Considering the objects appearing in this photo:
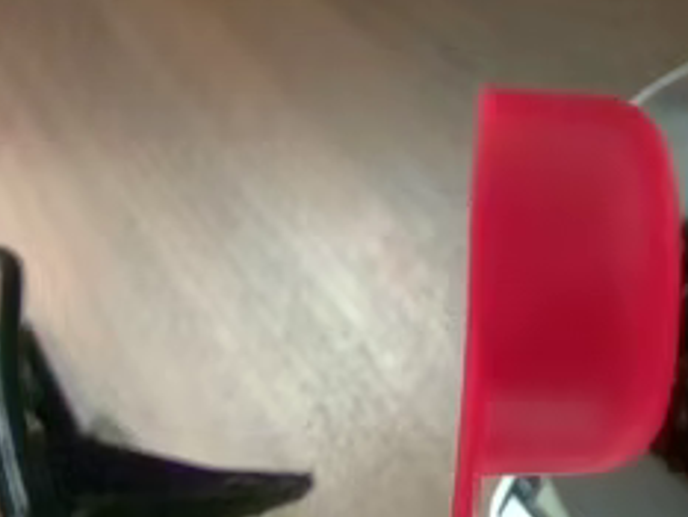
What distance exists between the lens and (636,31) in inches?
11.89

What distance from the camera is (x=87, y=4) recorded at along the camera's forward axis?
62.1 centimetres

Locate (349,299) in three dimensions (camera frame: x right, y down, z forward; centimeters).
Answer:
(0.4, 1.8, 40.9)

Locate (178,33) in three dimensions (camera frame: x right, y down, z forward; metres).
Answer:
(-0.085, -0.119, 0.532)

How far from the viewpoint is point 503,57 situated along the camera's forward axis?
13.67 inches

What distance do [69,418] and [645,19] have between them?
0.444m

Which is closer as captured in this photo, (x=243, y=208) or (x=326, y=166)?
(x=326, y=166)

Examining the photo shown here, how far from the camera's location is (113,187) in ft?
1.910

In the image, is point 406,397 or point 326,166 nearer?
point 406,397

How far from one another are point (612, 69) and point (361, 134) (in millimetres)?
128

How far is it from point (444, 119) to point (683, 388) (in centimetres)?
17.3

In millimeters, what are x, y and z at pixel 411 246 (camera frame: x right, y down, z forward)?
(28, -5, 381)

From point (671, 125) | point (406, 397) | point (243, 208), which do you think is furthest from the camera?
point (243, 208)

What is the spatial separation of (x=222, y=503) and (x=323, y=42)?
0.230 metres

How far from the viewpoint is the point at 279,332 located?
1.465 feet

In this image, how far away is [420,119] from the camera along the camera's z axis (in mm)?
380

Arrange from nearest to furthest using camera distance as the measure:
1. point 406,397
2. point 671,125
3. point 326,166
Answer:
point 671,125, point 406,397, point 326,166

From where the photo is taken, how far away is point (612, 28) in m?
0.310

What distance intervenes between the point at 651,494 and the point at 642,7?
6.45 inches

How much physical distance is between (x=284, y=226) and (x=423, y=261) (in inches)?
3.74

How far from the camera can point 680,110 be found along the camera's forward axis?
203 mm

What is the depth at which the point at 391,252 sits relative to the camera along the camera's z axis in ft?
1.279

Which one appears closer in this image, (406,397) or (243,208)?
(406,397)
